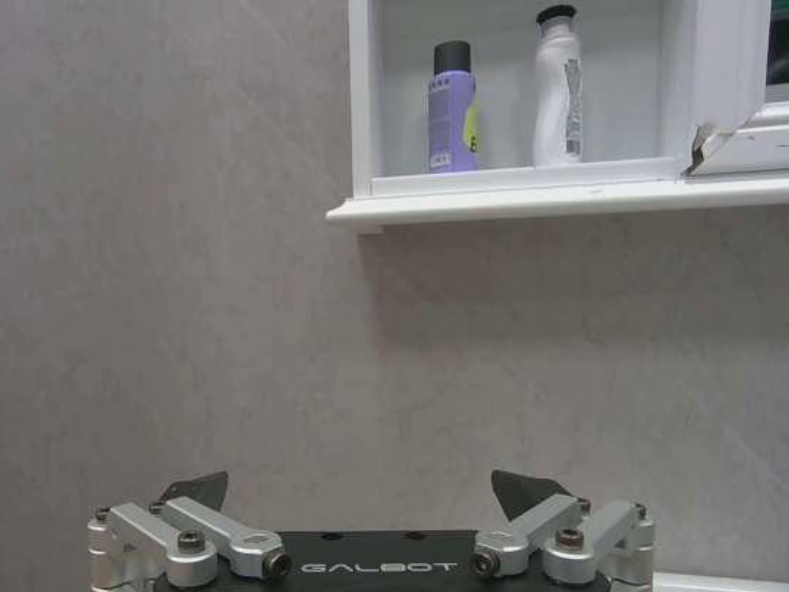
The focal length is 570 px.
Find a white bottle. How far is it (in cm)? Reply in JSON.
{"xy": [558, 89], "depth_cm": 43.2}
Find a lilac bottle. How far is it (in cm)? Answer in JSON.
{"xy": [454, 108], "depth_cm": 44.6}
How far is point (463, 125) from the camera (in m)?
0.449
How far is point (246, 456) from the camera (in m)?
0.657
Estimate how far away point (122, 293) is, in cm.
61.8
